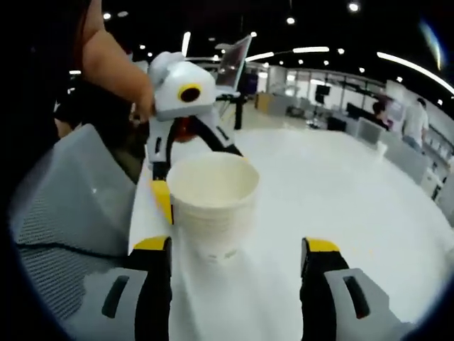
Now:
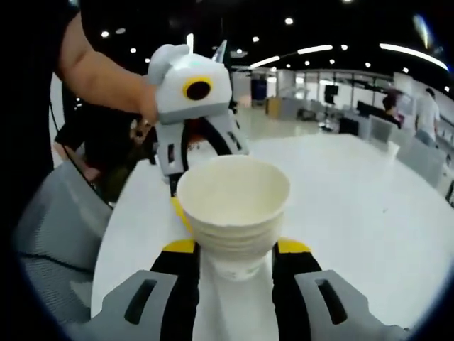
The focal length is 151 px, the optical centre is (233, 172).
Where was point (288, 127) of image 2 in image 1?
[277, 122]
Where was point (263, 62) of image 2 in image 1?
[257, 57]
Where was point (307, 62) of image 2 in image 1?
[301, 61]
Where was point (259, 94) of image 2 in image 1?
[249, 89]
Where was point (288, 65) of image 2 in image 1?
[281, 62]
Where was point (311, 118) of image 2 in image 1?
[300, 115]
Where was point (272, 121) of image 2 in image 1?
[262, 115]
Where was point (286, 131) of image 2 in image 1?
[275, 125]
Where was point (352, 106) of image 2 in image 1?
[341, 107]
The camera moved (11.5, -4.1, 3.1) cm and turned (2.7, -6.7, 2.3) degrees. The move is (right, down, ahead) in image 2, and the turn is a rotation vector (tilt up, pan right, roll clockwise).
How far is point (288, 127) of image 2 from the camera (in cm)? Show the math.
Same point in image 1: (277, 122)
Lens distortion: small
Without the rotation = (277, 122) rotated by (-2.7, 6.7, -2.3) degrees = (294, 126)
Shift in x = 294 − 288 = 6 px, too small to triangulate
Depth ≈ 401.6 cm
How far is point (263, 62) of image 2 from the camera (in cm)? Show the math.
Same point in image 1: (257, 57)
Lens distortion: too large to triangulate
Depth ≈ 462.2 cm
